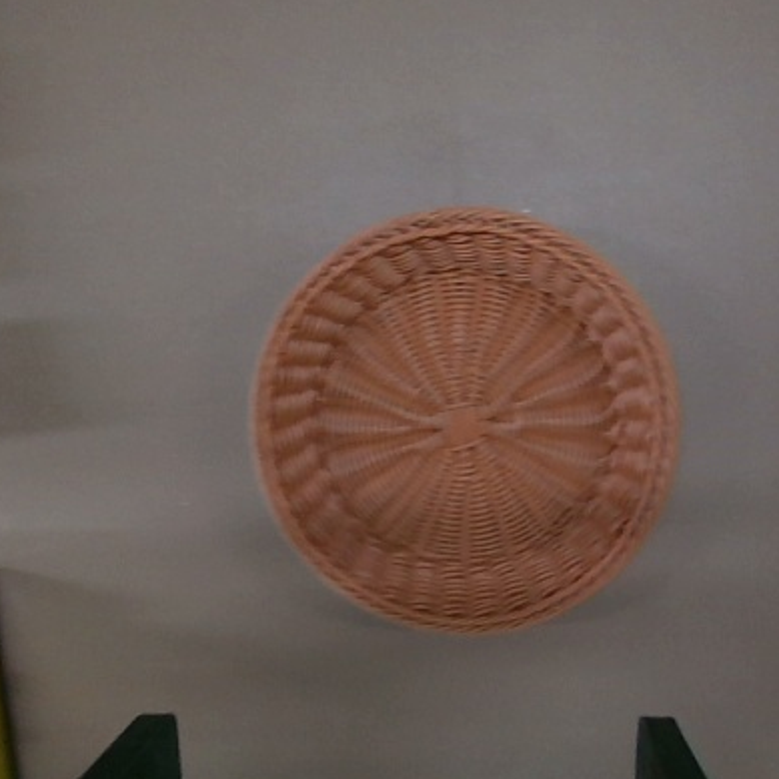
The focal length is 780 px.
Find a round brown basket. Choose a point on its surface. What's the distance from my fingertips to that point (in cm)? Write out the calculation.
Where the fingertips would meet: at (414, 728), depth ≈ 16.3 cm
Round brown basket: at (469, 403), depth ≈ 57.1 cm
Ahead = object depth - fingertip depth = 57.1 - 16.3 = 40.8 cm
Right of the fingertips ≈ 1.0 cm
Down from the fingertips ≈ -10.8 cm
Distance = sqrt(ahead^2 + right^2 + down^2) = sqrt(40.8^2 + 1.0^2 + (-10.8)^2) = 42.2 cm
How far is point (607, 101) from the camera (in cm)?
54.0
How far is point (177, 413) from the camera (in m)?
0.601
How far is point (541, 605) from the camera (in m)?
0.565
